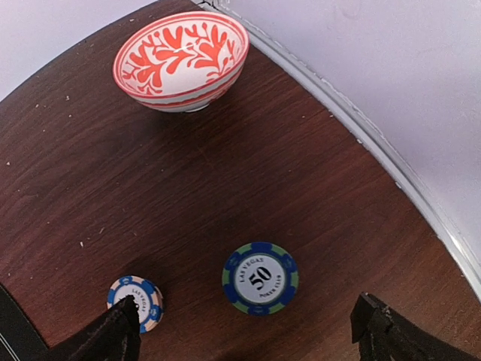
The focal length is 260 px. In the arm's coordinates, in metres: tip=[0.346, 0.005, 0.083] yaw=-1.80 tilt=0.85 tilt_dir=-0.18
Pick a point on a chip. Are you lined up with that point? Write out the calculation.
Chip: at (259, 274)
Going straight down, the gripper lands at: (251, 309)
Gap right in the picture ≈ 0.005 m
Gap up in the picture ≈ 0.020 m
Picture right, in the arm's axes = (cos(yaw), sin(yaw)) = (cos(-1.80), sin(-1.80)) = (-0.227, -0.974)
Picture up, in the arm's axes = (-sin(yaw), cos(yaw)) = (0.974, -0.227)
Move = gap right × picture right + gap up × picture up = 0.005 × (-0.227, -0.974) + 0.020 × (0.974, -0.227) = (0.018, -0.009) m
Goal = tip + move = (0.346, 0.005) + (0.018, -0.009) = (0.364, -0.004) m
Length of the move = √(0.018² + (-0.009)²) = 0.02012 m
Lined up (within 0.02 m)? 0.02012 ≥ 0.02, so no
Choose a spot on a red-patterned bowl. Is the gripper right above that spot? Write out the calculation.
Red-patterned bowl: at (181, 62)
Going straight down, the gripper lands at: (251, 309)
Gap right in the picture ≈ -0.065 m
Gap up in the picture ≈ 0.214 m
Picture right, in the arm's axes = (cos(yaw), sin(yaw)) = (cos(-1.80), sin(-1.80)) = (-0.227, -0.974)
Picture up, in the arm's axes = (-sin(yaw), cos(yaw)) = (0.974, -0.227)
Move = gap right × picture right + gap up × picture up = -0.065 × (-0.227, -0.974) + 0.214 × (0.974, -0.227) = (0.223, 0.015) m
Goal = tip + move = (0.346, 0.005) + (0.223, 0.015) = (0.569, 0.020) m
Length of the move = √(0.223² + 0.015²) = 0.224 m
Lined up (within 0.02 m)? 0.224 ≥ 0.02, so no
